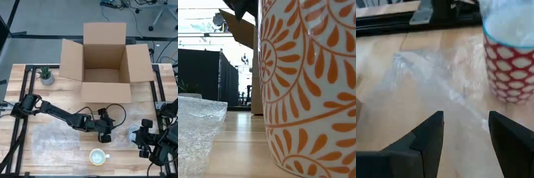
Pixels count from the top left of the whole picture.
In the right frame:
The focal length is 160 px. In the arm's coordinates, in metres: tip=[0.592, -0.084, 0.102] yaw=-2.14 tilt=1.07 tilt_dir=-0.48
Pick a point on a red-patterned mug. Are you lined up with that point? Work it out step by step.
Red-patterned mug: at (521, 59)
Where the gripper would land if lowered straight down: (477, 164)
Error right in the picture ≈ 0.055 m
Error up in the picture ≈ 0.071 m
Picture right, in the arm's axes = (cos(yaw), sin(yaw)) = (cos(-2.14), sin(-2.14)) = (-0.539, -0.842)
Picture up, in the arm's axes = (-sin(yaw), cos(yaw)) = (0.842, -0.539)
Move = error right × picture right + error up × picture up = 0.055 × (-0.539, -0.842) + 0.071 × (0.842, -0.539) = (0.030, -0.085) m
Goal = tip + move = (0.592, -0.084) + (0.030, -0.085) = (0.622, -0.169) m
Distance to move = √(0.030² + (-0.085)²) = 0.090 m
Lined up (within 0.02 m)? 0.090 ≥ 0.02, so no
